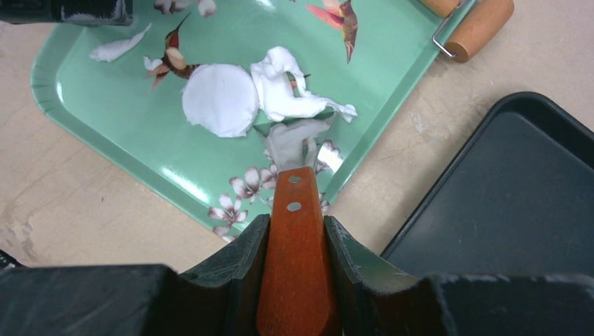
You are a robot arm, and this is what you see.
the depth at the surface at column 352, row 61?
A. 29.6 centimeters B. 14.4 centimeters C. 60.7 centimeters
A.

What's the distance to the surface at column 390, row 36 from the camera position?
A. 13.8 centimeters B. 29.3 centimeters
B.

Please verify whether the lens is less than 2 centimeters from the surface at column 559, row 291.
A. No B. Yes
A.

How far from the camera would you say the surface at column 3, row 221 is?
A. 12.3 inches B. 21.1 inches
A.

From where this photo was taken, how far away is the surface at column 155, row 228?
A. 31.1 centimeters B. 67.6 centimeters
A.

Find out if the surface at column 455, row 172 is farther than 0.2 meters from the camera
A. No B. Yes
B.

